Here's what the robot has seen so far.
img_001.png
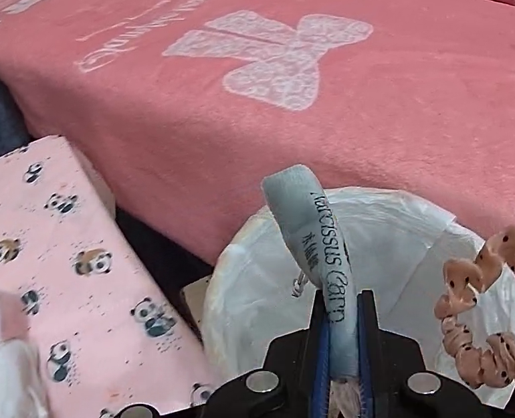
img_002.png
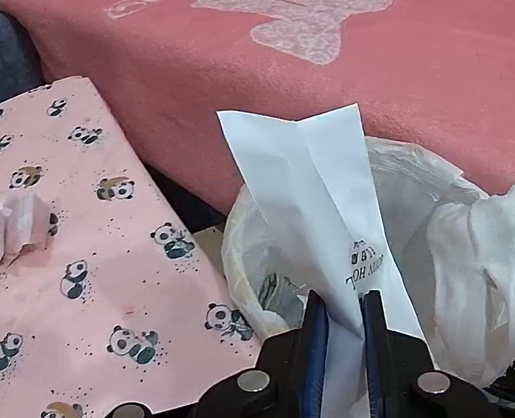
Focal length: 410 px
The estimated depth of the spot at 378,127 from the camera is 383 millimeters.
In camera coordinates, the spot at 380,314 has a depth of 100 millimeters.
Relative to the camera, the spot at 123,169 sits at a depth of 360 millimeters.
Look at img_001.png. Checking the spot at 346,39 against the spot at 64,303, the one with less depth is the spot at 64,303.
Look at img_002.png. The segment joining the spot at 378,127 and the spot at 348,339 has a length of 308 millimeters.
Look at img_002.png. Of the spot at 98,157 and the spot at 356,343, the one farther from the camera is the spot at 98,157.
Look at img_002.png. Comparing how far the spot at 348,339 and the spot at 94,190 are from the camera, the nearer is the spot at 348,339.
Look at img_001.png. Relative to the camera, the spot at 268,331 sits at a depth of 433 millimeters.
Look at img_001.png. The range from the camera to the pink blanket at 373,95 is 429 millimeters.
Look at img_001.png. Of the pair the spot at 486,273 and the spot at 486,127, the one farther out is the spot at 486,127.
